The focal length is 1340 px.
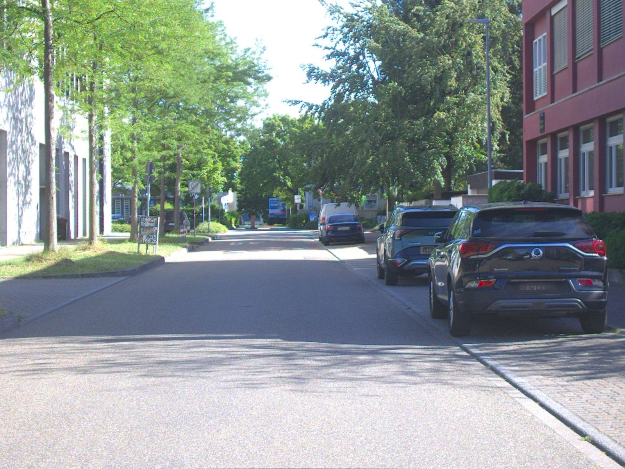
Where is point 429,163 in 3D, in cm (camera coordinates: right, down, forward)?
(483, -290, 5554)

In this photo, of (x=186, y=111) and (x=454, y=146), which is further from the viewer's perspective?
(x=186, y=111)

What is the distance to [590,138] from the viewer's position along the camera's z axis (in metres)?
36.9

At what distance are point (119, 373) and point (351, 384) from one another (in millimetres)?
2287

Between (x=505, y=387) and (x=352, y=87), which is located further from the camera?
(x=352, y=87)

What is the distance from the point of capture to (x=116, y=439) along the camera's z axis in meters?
8.85

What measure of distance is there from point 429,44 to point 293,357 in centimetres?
4258

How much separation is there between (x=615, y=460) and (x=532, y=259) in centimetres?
715

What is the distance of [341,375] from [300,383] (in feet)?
2.20

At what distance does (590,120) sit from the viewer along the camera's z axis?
35.4 meters

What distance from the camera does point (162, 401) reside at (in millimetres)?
10764

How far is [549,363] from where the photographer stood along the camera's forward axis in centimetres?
1356

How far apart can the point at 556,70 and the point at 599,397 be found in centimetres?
3117

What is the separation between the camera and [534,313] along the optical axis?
15533 mm

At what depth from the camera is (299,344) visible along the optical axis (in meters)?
15.4

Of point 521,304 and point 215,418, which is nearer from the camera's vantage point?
point 215,418

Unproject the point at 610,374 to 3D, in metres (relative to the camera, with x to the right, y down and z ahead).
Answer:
(2.79, 1.30, 12.56)

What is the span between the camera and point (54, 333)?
16.9m

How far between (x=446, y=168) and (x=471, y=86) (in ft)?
11.6

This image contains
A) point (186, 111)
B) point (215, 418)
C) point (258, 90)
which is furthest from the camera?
point (258, 90)

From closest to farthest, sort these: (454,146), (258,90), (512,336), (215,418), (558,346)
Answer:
(215,418)
(558,346)
(512,336)
(454,146)
(258,90)

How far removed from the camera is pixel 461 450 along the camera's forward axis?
28.7 feet

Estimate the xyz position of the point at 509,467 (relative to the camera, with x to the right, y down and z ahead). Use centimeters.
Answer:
(119, 139, 811)
